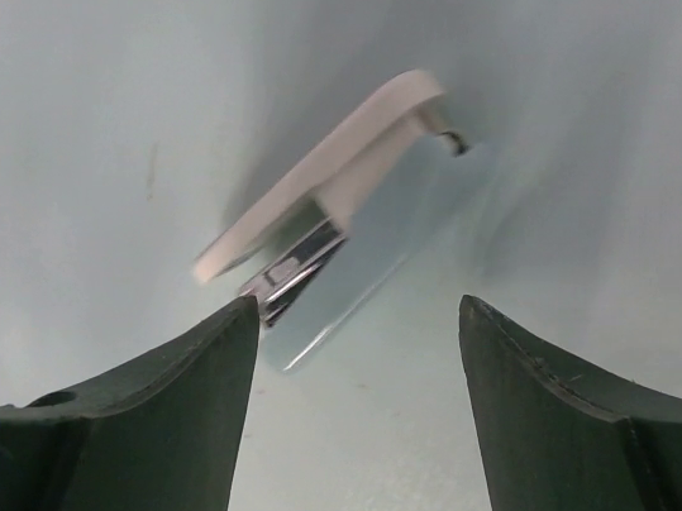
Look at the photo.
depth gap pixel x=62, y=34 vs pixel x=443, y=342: 43 mm
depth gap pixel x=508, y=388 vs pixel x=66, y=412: 33 mm
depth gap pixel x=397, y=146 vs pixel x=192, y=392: 53 mm
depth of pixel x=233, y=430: 122 mm
